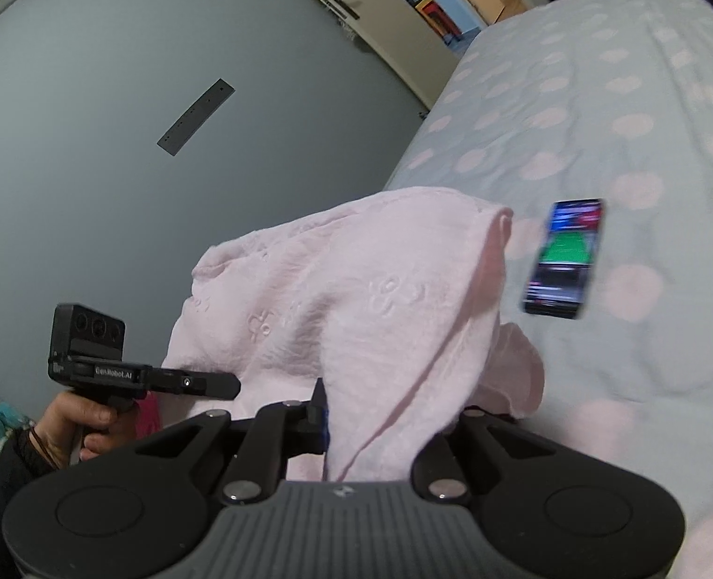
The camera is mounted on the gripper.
The lit phone seen at (564, 257) is at a depth of 35.8 centimeters.
The distance of point (295, 212) from the lit phone seen at (564, 257) is about 126.7 centimeters.
Along the optical axis, point (115, 279) is offset behind point (547, 343) by 75.5 centimeters.
The camera depth at point (366, 53) is 161.0 centimeters.
From the viewpoint of this photo, point (205, 110) is 120.6 centimeters away.
With point (68, 289) set to zero depth, point (295, 212) sits at 50.3 centimeters.
Point (132, 211) sits 109.7 centimeters from the camera.
